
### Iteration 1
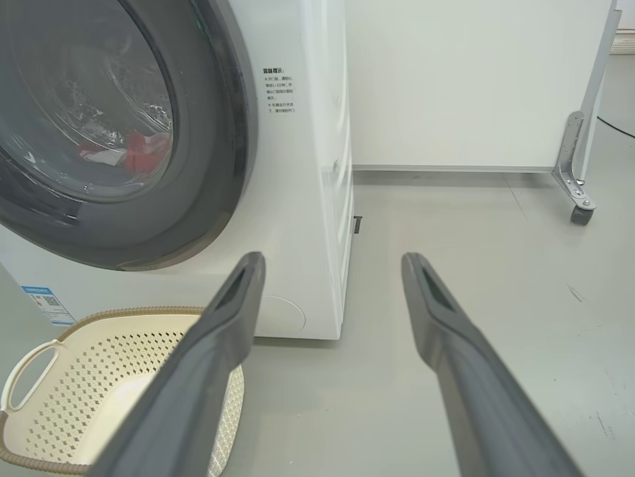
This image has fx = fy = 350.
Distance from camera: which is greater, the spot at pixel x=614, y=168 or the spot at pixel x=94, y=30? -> The spot at pixel x=614, y=168
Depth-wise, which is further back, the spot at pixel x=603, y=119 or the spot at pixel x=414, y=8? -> The spot at pixel x=603, y=119
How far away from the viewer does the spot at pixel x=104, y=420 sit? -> 53 cm
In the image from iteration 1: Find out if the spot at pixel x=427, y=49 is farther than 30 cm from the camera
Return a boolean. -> True

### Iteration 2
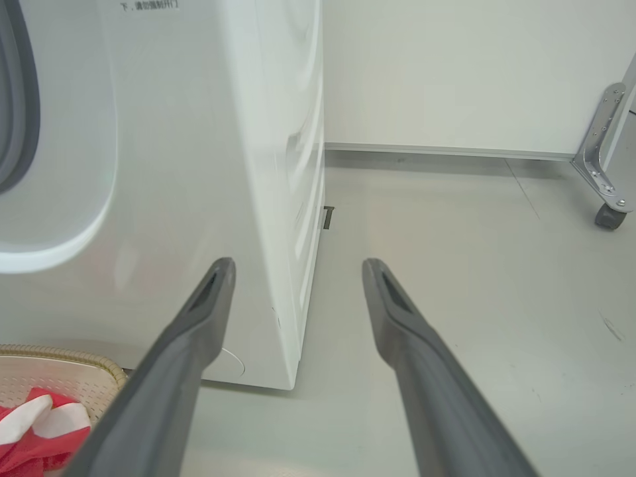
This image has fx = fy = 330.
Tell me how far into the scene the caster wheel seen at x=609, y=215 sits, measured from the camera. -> 65 cm
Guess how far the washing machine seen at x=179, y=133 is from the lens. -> 17 cm
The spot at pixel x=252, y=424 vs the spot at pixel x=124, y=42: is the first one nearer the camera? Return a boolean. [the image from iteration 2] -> False
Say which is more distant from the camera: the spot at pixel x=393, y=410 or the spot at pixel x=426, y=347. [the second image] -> The spot at pixel x=393, y=410
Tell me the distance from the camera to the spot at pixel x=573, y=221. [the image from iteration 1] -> 83 cm
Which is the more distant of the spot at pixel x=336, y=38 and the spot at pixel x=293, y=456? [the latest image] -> The spot at pixel x=336, y=38
